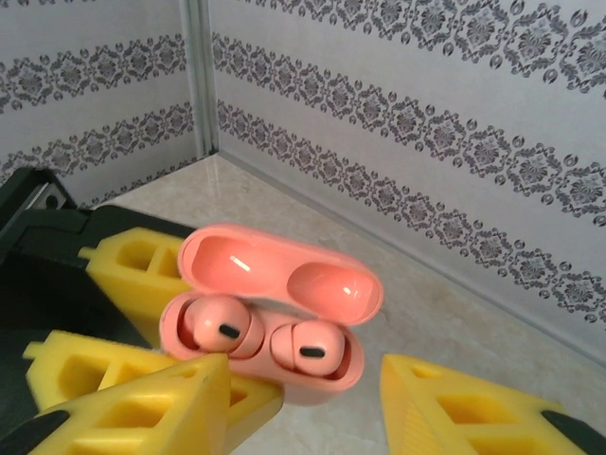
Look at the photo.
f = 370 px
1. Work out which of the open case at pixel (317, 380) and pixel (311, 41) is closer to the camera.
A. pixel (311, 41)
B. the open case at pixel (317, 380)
B.
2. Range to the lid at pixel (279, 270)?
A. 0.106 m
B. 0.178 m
A.
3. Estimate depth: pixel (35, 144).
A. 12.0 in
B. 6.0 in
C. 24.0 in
C.
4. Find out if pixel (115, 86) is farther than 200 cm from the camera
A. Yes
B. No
B.
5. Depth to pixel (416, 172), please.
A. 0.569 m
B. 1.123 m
A.
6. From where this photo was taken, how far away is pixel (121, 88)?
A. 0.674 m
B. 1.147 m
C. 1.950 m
A.
